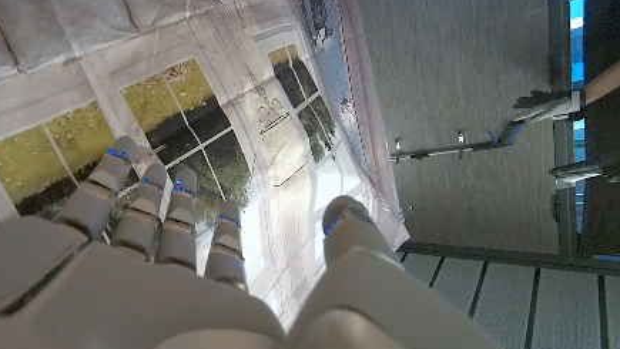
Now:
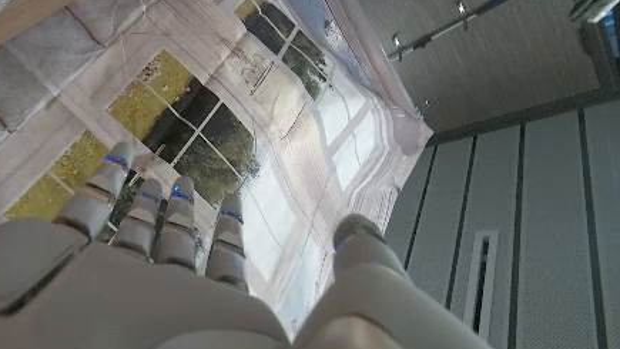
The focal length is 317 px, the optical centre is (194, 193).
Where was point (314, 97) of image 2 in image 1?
[316, 160]
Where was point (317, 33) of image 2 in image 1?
[334, 105]
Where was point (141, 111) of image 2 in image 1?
[154, 106]
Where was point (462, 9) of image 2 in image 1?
[461, 139]
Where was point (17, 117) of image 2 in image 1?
[32, 60]
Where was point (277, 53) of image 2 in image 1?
[294, 107]
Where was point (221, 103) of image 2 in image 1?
[231, 129]
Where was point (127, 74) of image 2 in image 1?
[152, 66]
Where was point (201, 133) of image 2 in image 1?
[204, 149]
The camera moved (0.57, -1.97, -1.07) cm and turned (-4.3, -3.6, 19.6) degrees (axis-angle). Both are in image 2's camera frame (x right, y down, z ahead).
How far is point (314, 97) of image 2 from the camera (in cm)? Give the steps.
Same point in image 1: (316, 160)
Lens distortion: small, but non-square pixels can throw off triangulation
Depth by eye ≈ 66.9 cm
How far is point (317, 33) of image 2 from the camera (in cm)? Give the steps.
Same point in image 1: (334, 105)
Lens distortion: small, but non-square pixels can throw off triangulation
Depth by eye ≈ 84.5 cm
